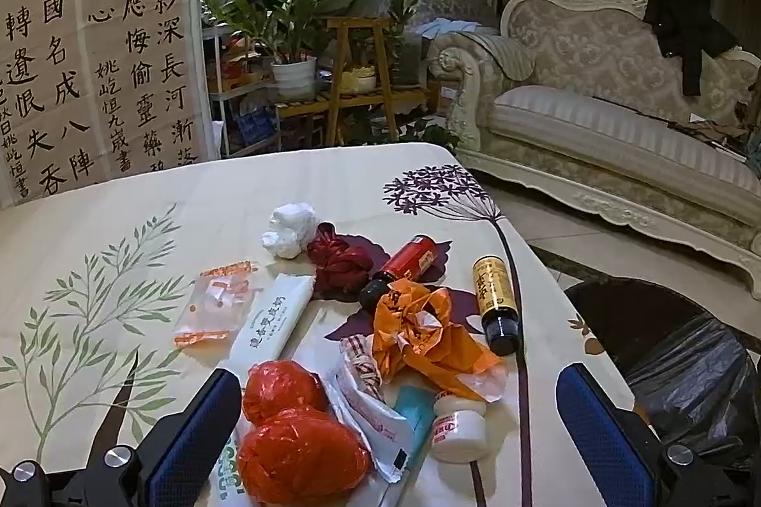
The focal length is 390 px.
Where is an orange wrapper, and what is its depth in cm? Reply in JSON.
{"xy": [415, 335], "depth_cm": 18.2}
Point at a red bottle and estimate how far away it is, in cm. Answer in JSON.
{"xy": [415, 257], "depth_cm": 27.0}
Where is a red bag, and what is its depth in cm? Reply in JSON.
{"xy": [302, 456], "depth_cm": 13.3}
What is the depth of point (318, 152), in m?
0.47
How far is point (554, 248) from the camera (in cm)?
143.0
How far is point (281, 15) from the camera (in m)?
1.05
